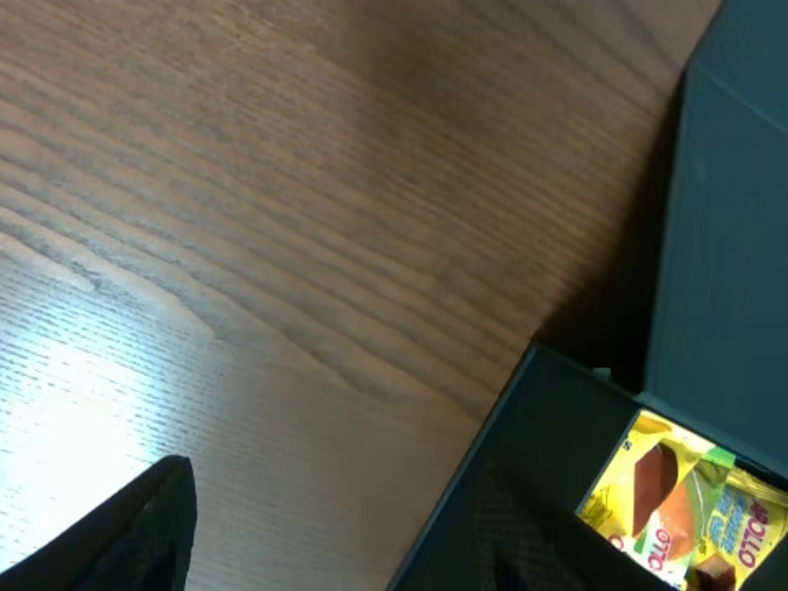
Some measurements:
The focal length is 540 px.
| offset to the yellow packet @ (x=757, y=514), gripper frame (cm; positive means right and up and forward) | [24.0, -16.9, 14.2] |
